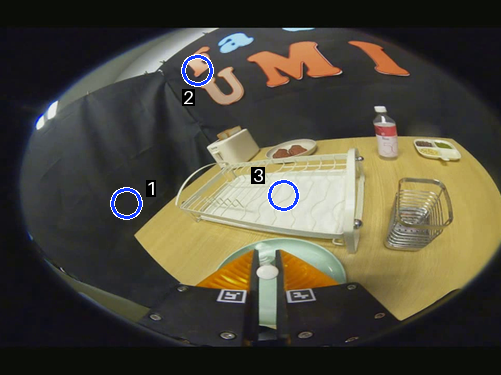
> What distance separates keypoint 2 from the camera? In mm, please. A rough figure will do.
716mm.
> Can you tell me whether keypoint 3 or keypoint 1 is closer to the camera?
Keypoint 3.
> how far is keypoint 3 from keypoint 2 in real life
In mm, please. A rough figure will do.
833mm.
